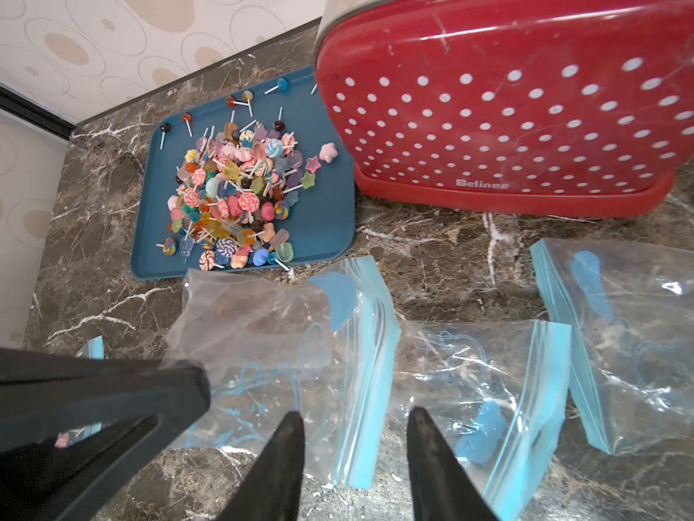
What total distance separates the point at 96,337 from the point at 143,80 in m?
0.47

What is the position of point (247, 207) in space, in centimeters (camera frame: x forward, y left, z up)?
(37.4, 12.7, 6.3)

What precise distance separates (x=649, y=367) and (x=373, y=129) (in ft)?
0.92

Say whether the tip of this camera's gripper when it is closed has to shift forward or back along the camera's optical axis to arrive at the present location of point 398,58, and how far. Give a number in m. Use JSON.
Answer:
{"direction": "forward", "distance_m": 0.065}

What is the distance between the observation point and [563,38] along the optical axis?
5.06 inches

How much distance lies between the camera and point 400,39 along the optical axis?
15.4 centimetres

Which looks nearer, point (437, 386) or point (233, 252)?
point (437, 386)

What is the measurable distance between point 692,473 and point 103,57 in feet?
3.04

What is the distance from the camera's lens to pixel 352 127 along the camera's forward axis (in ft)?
0.76

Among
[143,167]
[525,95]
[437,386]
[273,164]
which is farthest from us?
[143,167]

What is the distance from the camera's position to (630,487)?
21.7 cm

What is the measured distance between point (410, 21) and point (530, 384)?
24.0 cm

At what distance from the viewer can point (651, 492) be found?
21.3cm

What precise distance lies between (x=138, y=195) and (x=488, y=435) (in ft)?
2.01

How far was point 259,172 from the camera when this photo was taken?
1.257 feet

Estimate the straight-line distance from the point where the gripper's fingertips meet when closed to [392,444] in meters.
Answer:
0.23

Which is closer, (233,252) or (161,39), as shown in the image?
(233,252)

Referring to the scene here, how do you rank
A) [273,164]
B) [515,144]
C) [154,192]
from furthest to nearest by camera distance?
[154,192] > [273,164] > [515,144]

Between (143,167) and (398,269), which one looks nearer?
(398,269)

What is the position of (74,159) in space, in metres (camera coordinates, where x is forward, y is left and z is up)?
(0.629, 0.576, 0.200)

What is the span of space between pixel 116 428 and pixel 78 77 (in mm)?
763

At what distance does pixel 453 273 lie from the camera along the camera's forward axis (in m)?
0.30

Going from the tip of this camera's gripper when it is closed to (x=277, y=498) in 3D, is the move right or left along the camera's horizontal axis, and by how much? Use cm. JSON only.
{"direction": "left", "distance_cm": 1.9}

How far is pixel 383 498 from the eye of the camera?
280 mm

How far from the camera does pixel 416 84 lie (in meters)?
0.17

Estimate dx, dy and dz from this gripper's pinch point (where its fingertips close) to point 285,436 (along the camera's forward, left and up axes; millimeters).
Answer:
(-14, 20, 5)

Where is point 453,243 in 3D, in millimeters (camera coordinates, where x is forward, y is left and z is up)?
(303, -113, 17)
